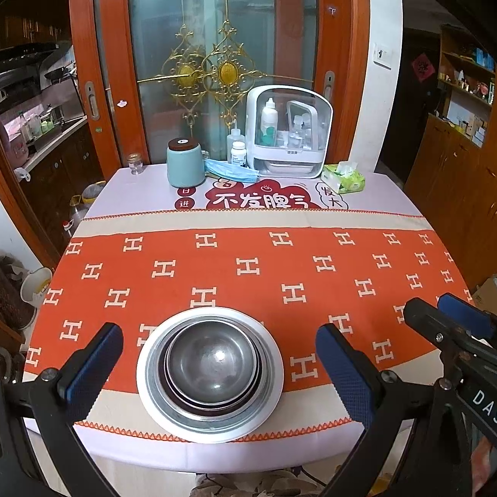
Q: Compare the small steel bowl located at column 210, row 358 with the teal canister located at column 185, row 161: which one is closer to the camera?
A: The small steel bowl.
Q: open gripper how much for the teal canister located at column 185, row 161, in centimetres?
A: About 10.7 centimetres.
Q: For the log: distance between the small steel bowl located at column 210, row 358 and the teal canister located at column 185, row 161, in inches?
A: About 21.1 inches.
